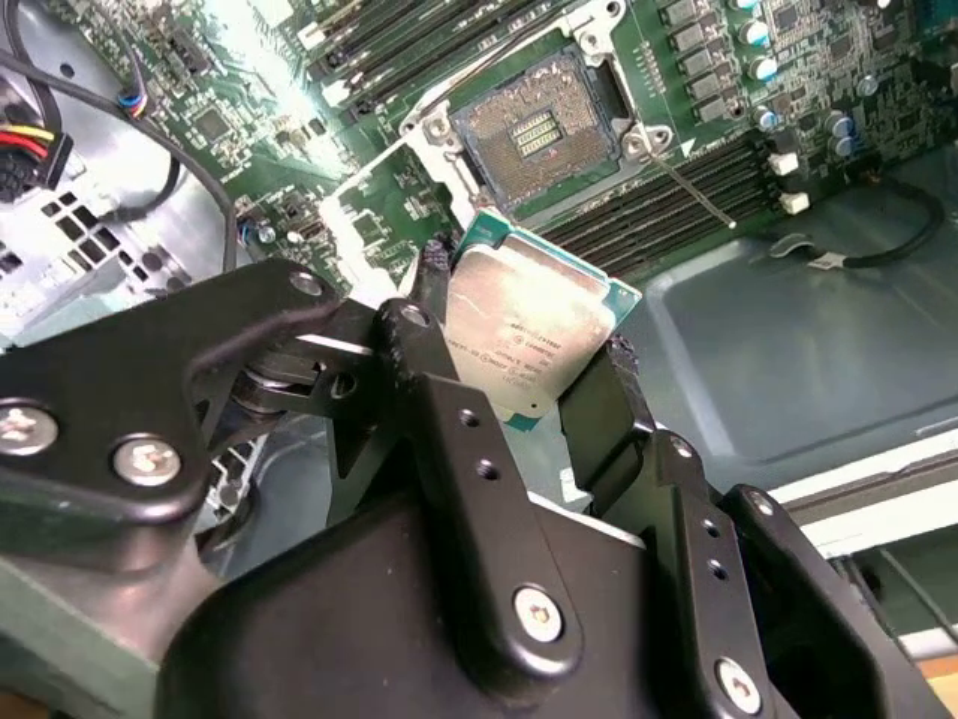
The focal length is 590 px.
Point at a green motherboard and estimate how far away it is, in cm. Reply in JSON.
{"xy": [361, 126], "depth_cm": 25.6}
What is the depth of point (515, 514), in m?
0.074
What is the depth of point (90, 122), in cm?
27.0
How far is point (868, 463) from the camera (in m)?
0.165
